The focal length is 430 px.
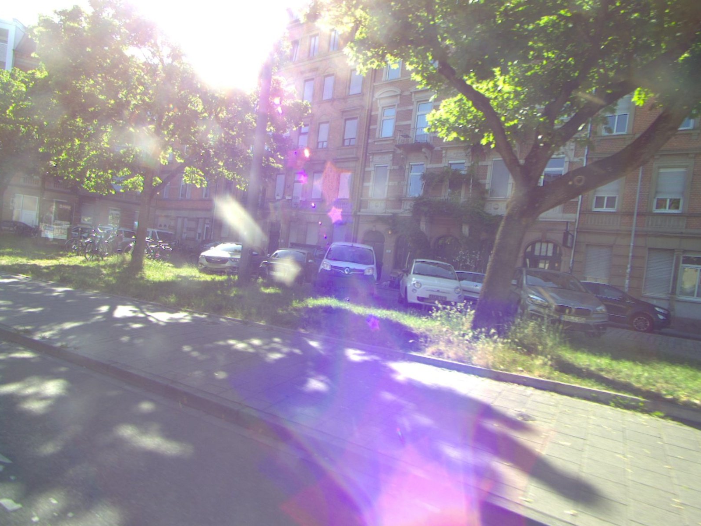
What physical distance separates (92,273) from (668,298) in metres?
22.2

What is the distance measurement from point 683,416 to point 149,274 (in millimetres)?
13609

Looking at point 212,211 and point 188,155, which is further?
point 212,211

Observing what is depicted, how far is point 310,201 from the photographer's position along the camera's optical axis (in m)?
31.7

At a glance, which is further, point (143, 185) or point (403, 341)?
point (143, 185)

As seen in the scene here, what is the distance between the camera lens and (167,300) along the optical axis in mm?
9113

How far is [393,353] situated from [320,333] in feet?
4.99

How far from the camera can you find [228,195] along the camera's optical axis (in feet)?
126

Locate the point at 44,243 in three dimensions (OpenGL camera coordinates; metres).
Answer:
(-15.37, 0.92, -21.22)

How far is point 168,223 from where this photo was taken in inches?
1726

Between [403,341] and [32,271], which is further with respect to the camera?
[32,271]

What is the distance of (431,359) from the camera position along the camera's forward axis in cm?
617

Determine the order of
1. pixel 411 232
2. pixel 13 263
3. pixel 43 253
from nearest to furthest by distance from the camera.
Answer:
pixel 13 263 → pixel 43 253 → pixel 411 232

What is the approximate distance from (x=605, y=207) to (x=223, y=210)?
2868 centimetres

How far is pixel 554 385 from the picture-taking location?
5.44 meters

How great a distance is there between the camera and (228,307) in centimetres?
878

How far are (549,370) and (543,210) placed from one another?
2.68m

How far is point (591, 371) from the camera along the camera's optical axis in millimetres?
6056

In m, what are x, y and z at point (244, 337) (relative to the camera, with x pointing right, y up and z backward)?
(-1.68, -1.14, -6.77)

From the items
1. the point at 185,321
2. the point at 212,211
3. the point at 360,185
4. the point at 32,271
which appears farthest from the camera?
the point at 212,211

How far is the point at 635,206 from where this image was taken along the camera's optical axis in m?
19.9

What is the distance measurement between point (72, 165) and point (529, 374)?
17.8m

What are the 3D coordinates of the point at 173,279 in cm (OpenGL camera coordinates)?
(-508, -46, -1221)
